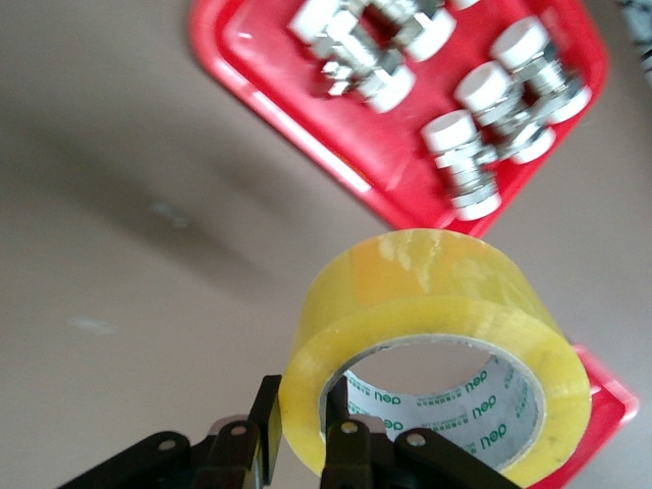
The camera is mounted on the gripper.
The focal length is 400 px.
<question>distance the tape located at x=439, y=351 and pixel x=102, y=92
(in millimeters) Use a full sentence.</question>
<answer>distance from the tape located at x=439, y=351 to pixel x=102, y=92 is roughly 459 mm</answer>
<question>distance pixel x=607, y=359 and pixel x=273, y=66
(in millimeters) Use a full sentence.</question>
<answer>distance from pixel x=607, y=359 to pixel x=273, y=66 is roughly 665 mm</answer>
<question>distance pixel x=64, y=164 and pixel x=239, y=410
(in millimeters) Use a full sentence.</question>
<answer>distance from pixel x=64, y=164 to pixel x=239, y=410 is roughly 308 mm</answer>
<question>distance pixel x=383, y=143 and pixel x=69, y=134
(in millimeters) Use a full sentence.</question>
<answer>distance from pixel x=383, y=143 to pixel x=69, y=134 is roughly 268 mm</answer>
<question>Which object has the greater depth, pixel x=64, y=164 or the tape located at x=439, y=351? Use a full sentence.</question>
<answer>Between pixel x=64, y=164 and the tape located at x=439, y=351, the greater distance from the camera belongs to the tape located at x=439, y=351.</answer>
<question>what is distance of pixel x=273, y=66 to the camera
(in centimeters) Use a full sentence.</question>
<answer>In camera coordinates, pixel x=273, y=66 has a depth of 33.1 cm.</answer>
